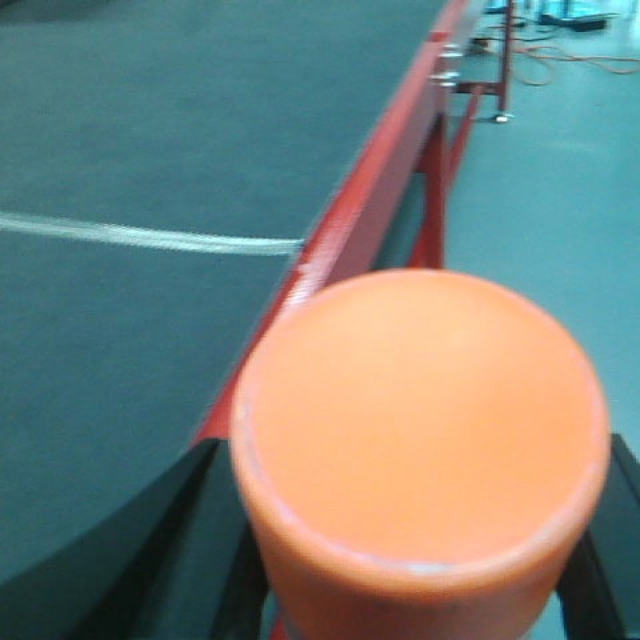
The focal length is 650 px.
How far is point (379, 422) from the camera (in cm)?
8.6
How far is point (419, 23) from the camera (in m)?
1.245
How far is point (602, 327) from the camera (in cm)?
160.8
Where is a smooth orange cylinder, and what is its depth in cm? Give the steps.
Pixel: (419, 415)
Opposite edges: (231, 454), (608, 454)
Apparent size = 608 − 231 = 377 px
Physical size ≈ 4.9 cm
Distance = focal length × physical size ÷ apparent size = 650 × 4.9 ÷ 377 = 8.4 cm
